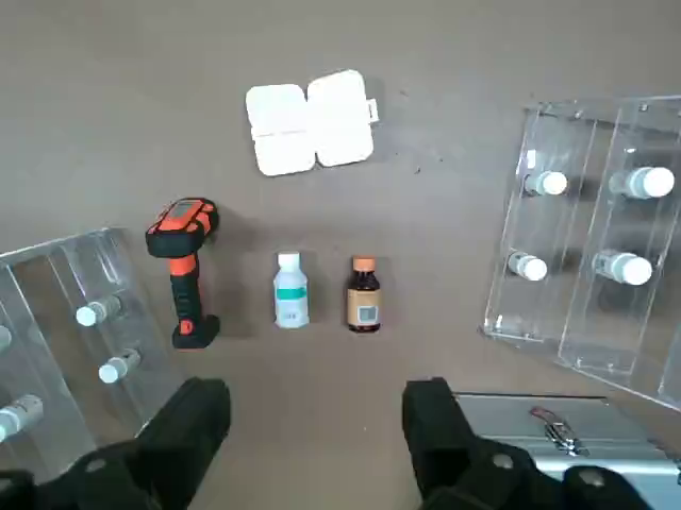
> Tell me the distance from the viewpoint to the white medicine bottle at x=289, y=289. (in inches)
21.2
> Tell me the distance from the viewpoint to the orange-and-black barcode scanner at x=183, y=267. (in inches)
20.0
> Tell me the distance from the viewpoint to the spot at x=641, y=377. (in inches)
22.6
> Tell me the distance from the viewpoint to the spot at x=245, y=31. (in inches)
20.6
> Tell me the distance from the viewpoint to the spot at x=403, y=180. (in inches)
21.6
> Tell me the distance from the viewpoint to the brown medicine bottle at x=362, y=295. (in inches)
21.2
